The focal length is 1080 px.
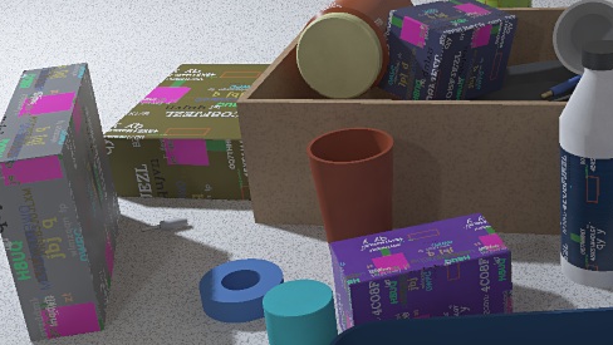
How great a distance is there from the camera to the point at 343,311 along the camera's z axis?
2.601ft

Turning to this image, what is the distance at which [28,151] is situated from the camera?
81.0 cm

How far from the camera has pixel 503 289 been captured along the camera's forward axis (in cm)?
76.6

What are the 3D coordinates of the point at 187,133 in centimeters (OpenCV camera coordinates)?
(-11.3, -3.7, 104.5)

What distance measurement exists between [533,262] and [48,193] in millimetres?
386

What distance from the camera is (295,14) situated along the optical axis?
1587mm

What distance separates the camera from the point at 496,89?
1.06 metres

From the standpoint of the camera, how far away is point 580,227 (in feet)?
2.68

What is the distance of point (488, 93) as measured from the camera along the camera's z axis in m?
1.06

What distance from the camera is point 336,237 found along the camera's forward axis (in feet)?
2.84

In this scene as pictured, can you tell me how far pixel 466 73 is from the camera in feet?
3.31

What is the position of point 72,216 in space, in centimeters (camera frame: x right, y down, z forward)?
(-17.5, 3.3, 81.9)

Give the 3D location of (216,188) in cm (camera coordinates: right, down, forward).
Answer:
(-8.6, 1.6, 104.9)
